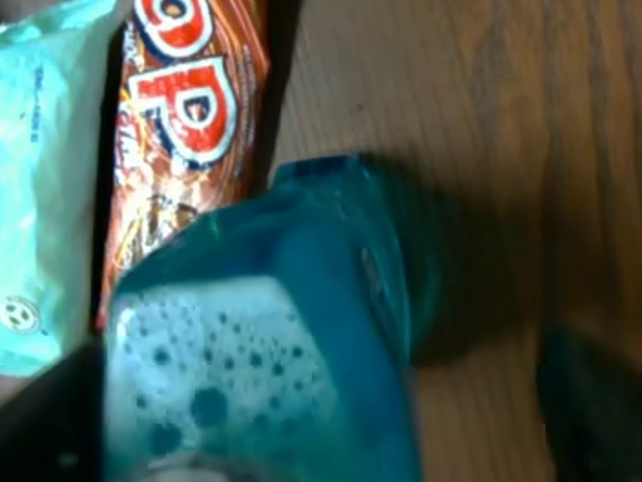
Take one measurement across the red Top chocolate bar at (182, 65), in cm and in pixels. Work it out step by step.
True span ~ 4.6 cm
Opposite edges: (122, 64), (268, 68)
Apparent span = sqrt((268 - 122)**2 + (68 - 64)**2) = 146 px
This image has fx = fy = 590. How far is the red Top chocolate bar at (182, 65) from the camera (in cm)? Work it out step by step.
Distance from the camera = focal length * true span / apparent span = 590 * 4.6 / 146 = 18.6 cm
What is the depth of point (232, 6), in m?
0.175
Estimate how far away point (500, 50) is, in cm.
18.3
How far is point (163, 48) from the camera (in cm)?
18.1
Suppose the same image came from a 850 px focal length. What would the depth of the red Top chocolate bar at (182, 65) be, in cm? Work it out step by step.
Distance from the camera = focal length * true span / apparent span = 850 * 4.6 / 146 = 26.8 cm
